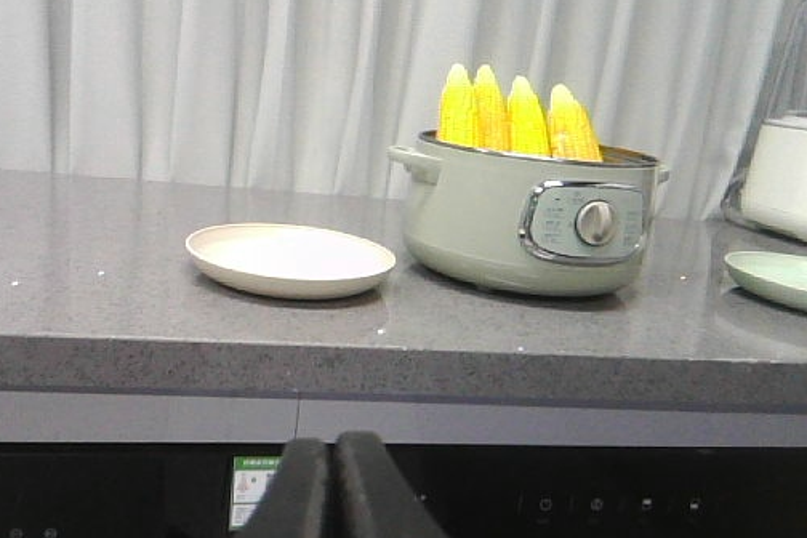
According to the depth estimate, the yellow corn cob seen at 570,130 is 84.9 cm from the camera.
